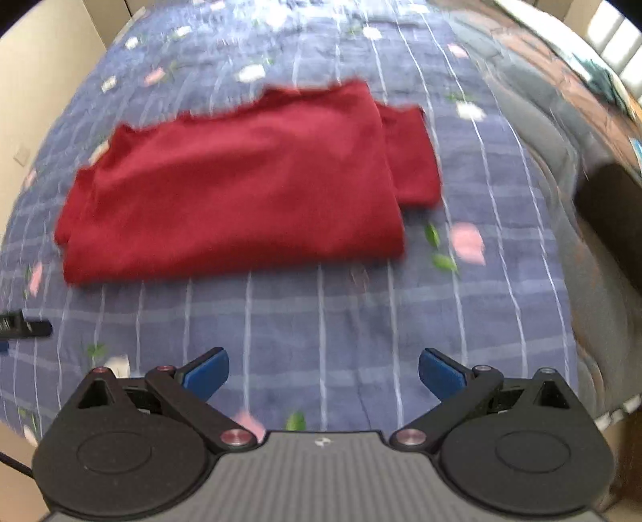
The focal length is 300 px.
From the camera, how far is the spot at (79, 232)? ~272 millimeters.
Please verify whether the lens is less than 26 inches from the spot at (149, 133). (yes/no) Yes.
